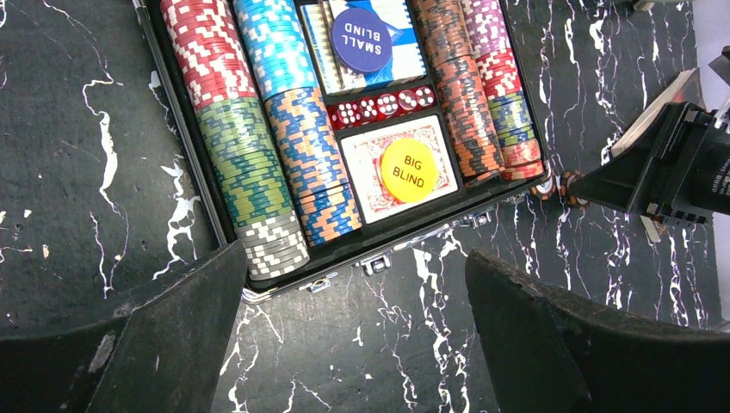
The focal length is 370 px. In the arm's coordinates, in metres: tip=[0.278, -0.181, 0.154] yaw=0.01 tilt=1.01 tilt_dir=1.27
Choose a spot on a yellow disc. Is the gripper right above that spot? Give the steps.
Yellow disc: at (409, 172)
Going straight down, the gripper lands at: (290, 247)
Error right in the image ≈ 0.093 m
Error up in the image ≈ 0.055 m
Image right, in the arm's axes = (cos(yaw), sin(yaw)) = (cos(0.01), sin(0.01)) = (1.000, 0.010)
Image up, in the arm's axes = (-sin(yaw), cos(yaw)) = (-0.010, 1.000)
Move = error right × image right + error up × image up = 0.093 × (1.000, 0.010) + 0.055 × (-0.010, 1.000) = (0.092, 0.056) m
Goal = tip + move = (0.278, -0.181) + (0.092, 0.056) = (0.370, -0.125) m
Distance to move = √(0.092² + 0.056²) = 0.108 m
Lined up (within 0.02 m)? 0.108 ≥ 0.02, so no
